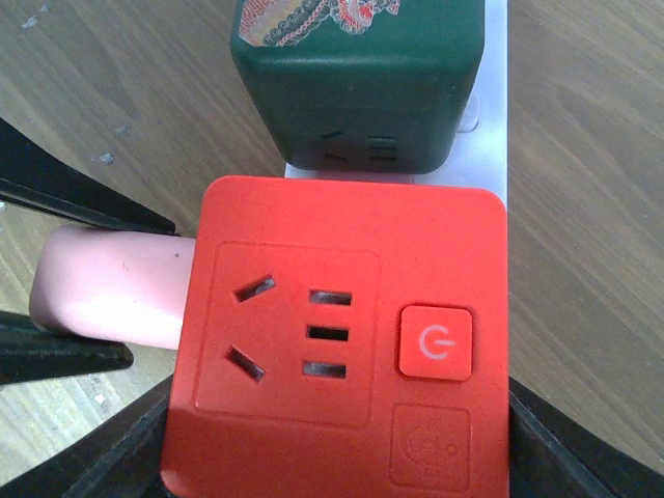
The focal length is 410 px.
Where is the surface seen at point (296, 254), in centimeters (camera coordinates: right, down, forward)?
(-0.7, 0.1, 7.5)

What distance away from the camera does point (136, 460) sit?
6.2 cm

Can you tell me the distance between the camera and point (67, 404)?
15.9cm

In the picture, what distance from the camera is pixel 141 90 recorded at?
190 mm

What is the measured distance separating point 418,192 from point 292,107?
1.73 inches

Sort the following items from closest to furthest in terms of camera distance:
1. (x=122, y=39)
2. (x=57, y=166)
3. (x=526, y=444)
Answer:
(x=526, y=444) < (x=57, y=166) < (x=122, y=39)

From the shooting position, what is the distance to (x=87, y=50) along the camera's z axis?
198mm

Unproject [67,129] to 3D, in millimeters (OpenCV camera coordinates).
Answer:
(-124, -57, 188)

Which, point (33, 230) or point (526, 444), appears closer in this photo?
point (526, 444)

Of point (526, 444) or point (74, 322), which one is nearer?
point (526, 444)

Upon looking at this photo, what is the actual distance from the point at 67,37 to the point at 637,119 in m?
0.27

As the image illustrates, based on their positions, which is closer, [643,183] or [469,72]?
[469,72]

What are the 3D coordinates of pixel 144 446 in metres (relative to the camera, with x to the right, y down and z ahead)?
(-0.030, 0.031, 0.064)

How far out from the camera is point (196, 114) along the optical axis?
0.609 feet

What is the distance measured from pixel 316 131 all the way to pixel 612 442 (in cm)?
15.0

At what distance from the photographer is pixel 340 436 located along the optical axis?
66 millimetres

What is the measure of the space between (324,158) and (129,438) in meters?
0.09

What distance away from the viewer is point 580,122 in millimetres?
174

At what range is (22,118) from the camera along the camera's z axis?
0.19m

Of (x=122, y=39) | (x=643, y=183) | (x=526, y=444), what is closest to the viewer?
(x=526, y=444)

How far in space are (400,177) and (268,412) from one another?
9.0cm

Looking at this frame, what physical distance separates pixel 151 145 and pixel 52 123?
0.170 feet

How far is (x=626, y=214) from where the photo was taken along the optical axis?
0.16m
